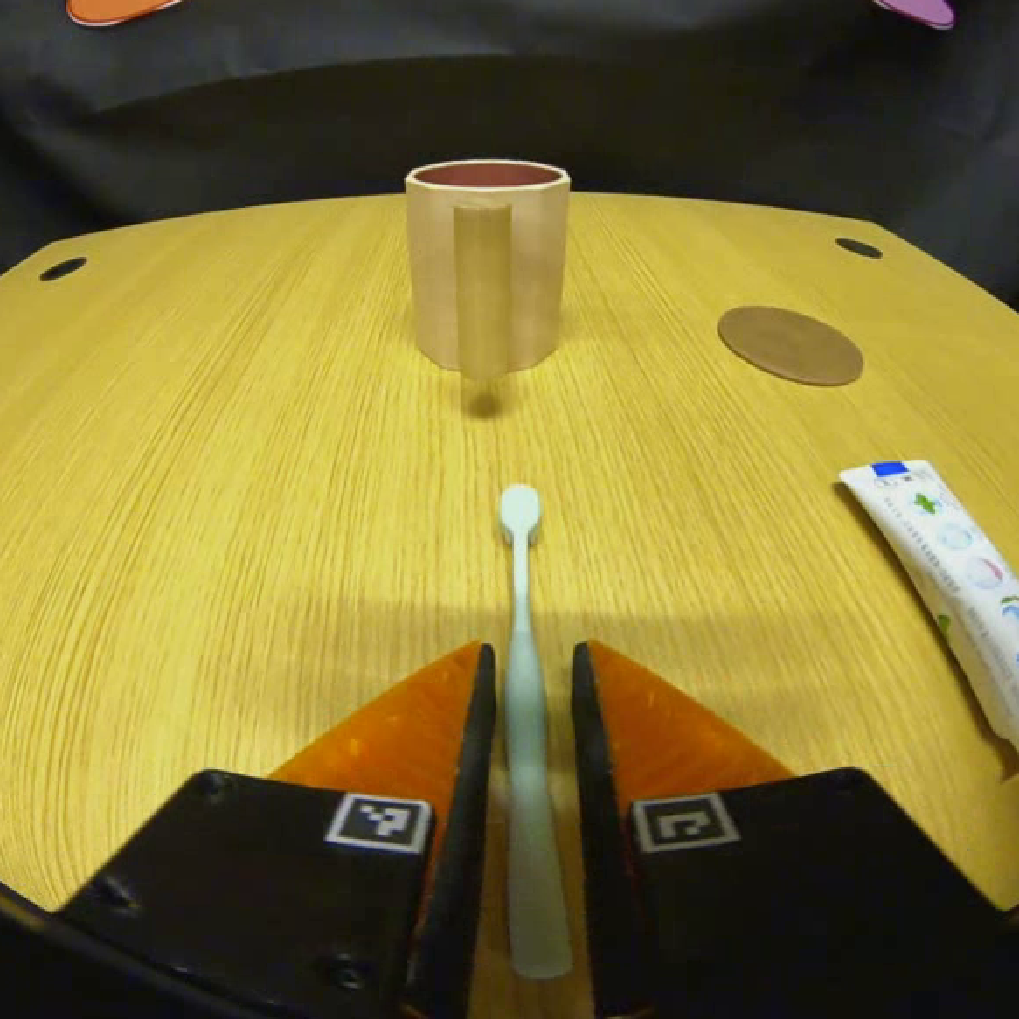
For an arm entering from the right edge of the camera's view, which of the toothpaste or the cup is first in line? the toothpaste
If an object at the centre and the toothpaste were listed from left to right, would the toothpaste be listed after or before the centre object? after
